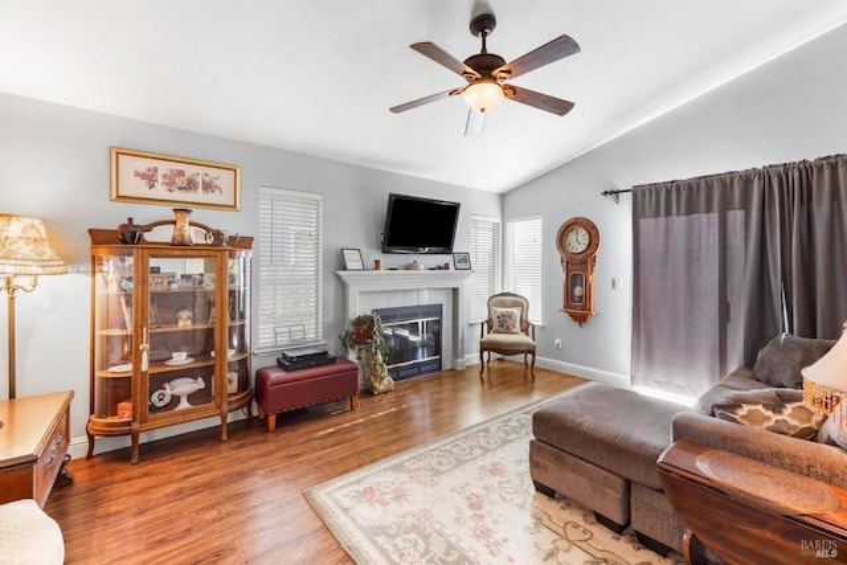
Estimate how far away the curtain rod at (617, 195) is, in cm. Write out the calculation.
Endpoints: (600, 193), (631, 192)
Physical span ≈ 37.1 cm
Span in pixels = √((631 - 600)² + (193 - 192)²) = 31 px
Focal length ≈ 370 px
Distance = focal length × physical span / span in pixels = 370 × 37.1 / 31 = 442.8 cm
